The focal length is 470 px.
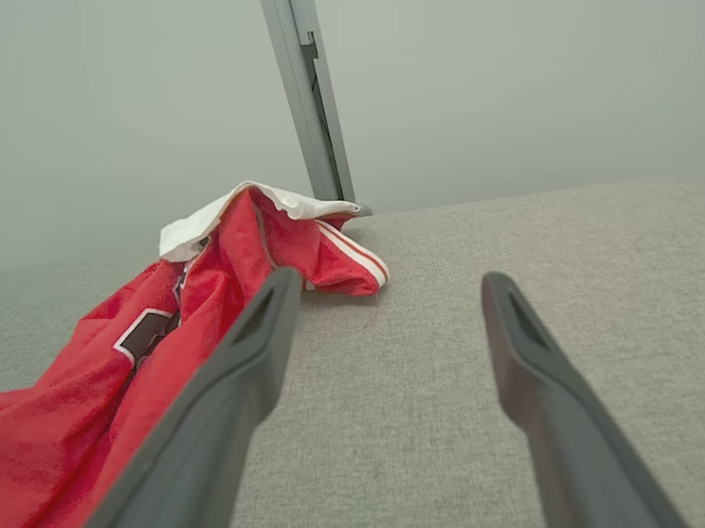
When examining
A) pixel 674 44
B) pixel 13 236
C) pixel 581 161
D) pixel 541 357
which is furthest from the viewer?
pixel 13 236

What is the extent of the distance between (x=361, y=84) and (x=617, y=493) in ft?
2.134

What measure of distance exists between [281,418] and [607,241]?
0.258 metres

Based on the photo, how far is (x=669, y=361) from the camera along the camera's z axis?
22.8 cm

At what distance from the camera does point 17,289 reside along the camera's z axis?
0.462 m

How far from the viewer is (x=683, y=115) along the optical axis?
60.2cm

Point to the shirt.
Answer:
(105,378)

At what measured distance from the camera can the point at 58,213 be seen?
2.674 feet

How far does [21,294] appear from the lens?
1.464 feet

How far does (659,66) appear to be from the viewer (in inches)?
22.61

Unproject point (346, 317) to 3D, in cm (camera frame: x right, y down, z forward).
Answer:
(-0.4, 3.5, 30.7)

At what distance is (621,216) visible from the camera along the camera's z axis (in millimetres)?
355

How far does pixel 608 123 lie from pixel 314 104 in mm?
422

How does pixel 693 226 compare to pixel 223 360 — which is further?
pixel 693 226

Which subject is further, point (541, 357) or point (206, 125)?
point (206, 125)

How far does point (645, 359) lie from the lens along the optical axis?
232mm

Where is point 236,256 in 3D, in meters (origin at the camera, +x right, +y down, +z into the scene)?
(-0.069, -0.005, 0.287)

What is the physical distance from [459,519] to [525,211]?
0.926 feet
